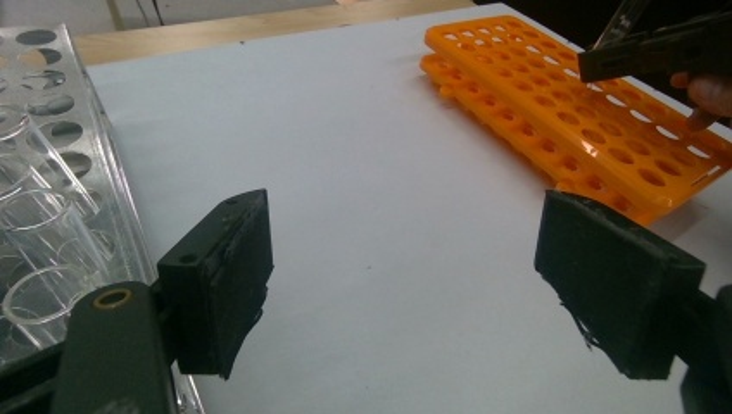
est. distance point (335, 135) to point (380, 357) (cm): 18
est. distance point (73, 66) to point (485, 147) (cm): 28
est. distance point (275, 287) to point (344, 152) (cm): 12
point (344, 152) or point (380, 357) in front: point (380, 357)
depth of point (275, 287) (cm): 21
point (73, 66) range from camera (cm): 20
camera-to-point (335, 135) distance (cm): 30
distance from camera to point (306, 76) (cm): 35
